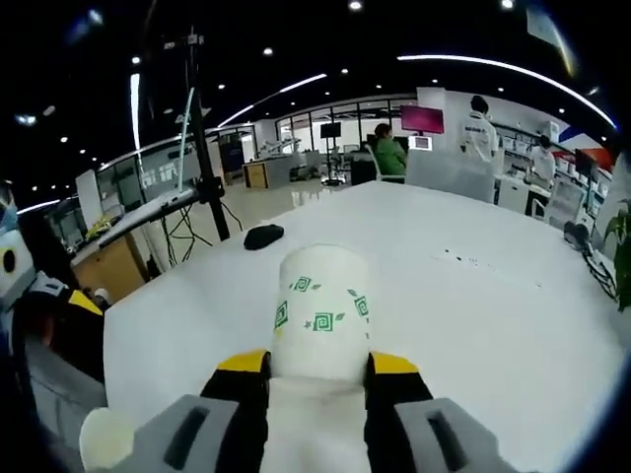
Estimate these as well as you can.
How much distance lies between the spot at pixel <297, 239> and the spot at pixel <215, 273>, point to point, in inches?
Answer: 7.7 inches
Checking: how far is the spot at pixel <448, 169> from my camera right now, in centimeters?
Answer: 76.5 centimeters
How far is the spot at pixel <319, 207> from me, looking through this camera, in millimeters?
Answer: 667 millimeters
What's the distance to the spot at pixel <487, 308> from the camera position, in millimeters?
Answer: 222 millimeters
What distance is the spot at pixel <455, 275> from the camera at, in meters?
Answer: 0.302 meters
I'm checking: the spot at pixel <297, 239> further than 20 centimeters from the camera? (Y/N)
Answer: Y
